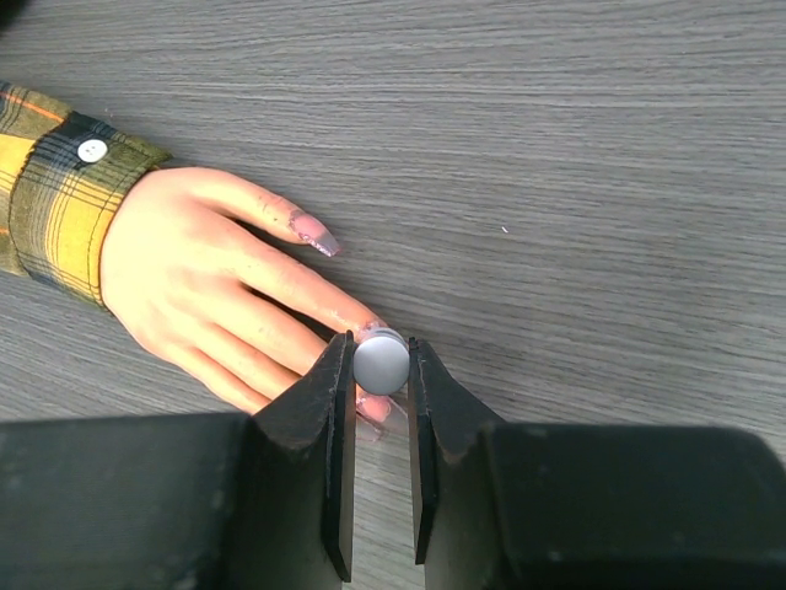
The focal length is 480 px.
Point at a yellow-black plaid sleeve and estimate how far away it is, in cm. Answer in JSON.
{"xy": [55, 197], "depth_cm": 21.3}
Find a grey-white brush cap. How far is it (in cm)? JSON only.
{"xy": [381, 361], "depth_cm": 12.7}
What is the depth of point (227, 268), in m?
0.19
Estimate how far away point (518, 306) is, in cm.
17.6
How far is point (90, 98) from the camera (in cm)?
28.3
